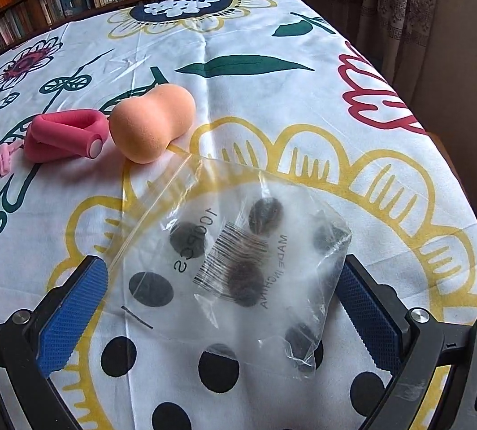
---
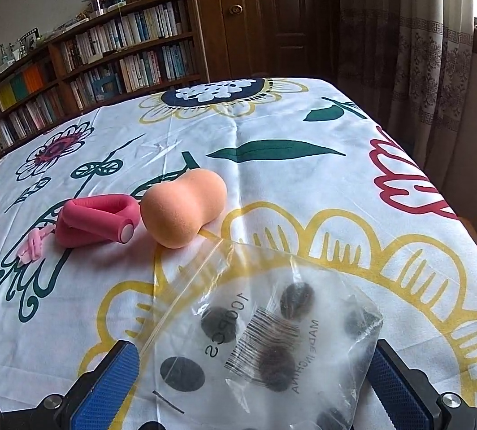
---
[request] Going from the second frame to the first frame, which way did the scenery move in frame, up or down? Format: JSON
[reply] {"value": "up"}
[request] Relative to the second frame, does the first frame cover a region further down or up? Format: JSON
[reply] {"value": "down"}
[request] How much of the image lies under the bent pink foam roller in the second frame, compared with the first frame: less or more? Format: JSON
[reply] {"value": "less"}
